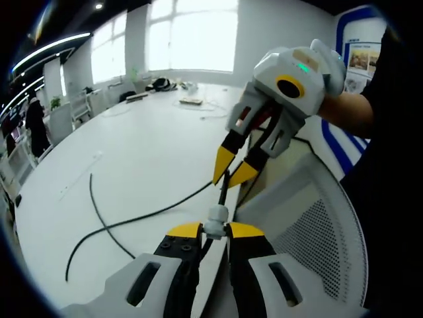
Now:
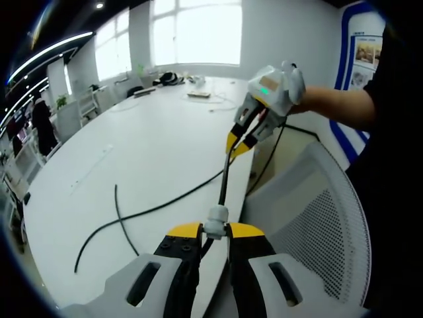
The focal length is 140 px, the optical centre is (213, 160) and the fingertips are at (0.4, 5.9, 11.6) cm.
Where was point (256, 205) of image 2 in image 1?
[248, 215]
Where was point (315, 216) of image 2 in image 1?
[309, 227]
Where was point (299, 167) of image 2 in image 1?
[293, 178]
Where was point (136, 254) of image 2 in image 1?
[132, 257]
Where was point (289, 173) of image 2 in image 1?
[283, 185]
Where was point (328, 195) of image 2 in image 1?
[322, 206]
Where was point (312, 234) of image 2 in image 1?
[306, 242]
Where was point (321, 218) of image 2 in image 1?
[315, 228]
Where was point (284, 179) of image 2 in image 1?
[278, 189]
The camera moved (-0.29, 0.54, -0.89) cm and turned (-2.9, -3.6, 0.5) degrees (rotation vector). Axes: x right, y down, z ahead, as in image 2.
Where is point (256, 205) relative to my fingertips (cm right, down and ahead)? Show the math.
Same point in image 1: (248, 215)
Lens distortion: small
Corrected for the turn = (248, 215) rotated by (2.9, 3.6, -0.5) degrees = (257, 208)
Disparity in y = 208 - 205 = 3 px, too small to triangulate
Estimated depth ≈ 30.4 cm
Right of the camera ≈ 10.0 cm
Down from the camera ≈ 10.4 cm
Offset = (right, down, depth) - fingertips = (10.0, 10.4, 30.4) - (0.4, 5.9, 11.6) = (9.6, 4.5, 18.8) cm
Would the fingertips close on that exact spot? no
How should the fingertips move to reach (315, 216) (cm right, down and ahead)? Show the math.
Same point in image 1: (309, 227)
Lens distortion: too large to triangulate
Estimated depth ≈ 15.6 cm
Right of the camera ≈ 15.2 cm
Down from the camera ≈ 8.5 cm
Offset = (right, down, depth) - fingertips = (15.2, 8.5, 15.6) - (0.4, 5.9, 11.6) = (14.8, 2.6, 4.0) cm
Would the fingertips close on that exact spot? no
